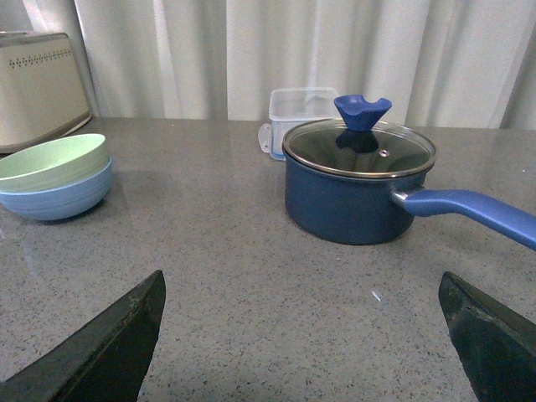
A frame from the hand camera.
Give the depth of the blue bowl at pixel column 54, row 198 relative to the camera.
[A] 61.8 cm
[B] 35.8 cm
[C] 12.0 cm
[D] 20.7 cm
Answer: [B] 35.8 cm
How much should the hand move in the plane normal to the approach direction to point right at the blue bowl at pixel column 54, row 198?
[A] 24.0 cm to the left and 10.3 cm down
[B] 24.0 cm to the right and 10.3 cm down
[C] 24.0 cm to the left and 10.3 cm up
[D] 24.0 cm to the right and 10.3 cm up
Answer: [A] 24.0 cm to the left and 10.3 cm down
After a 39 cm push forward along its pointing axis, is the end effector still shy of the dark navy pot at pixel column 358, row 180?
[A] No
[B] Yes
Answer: [A] No
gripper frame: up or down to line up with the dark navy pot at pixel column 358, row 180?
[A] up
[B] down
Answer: [B] down
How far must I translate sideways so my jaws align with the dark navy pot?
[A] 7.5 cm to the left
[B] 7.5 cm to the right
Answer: [B] 7.5 cm to the right
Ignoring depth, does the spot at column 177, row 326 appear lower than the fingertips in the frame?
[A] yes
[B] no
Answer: [A] yes
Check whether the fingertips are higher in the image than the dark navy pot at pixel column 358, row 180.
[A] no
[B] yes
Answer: [A] no
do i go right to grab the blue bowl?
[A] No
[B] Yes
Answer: [A] No
